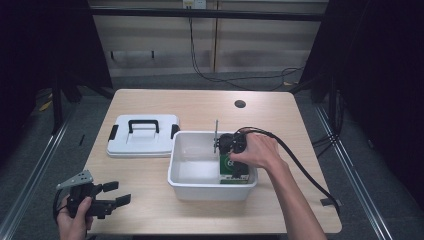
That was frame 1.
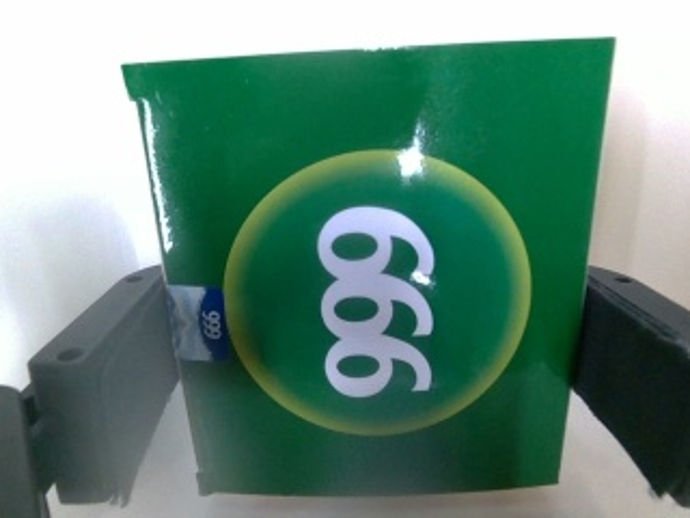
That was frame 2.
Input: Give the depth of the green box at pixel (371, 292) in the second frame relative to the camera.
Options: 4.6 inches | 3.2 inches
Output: 3.2 inches
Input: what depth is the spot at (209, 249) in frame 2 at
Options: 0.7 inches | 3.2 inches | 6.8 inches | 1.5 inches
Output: 3.2 inches
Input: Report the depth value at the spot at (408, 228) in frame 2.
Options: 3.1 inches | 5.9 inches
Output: 3.1 inches
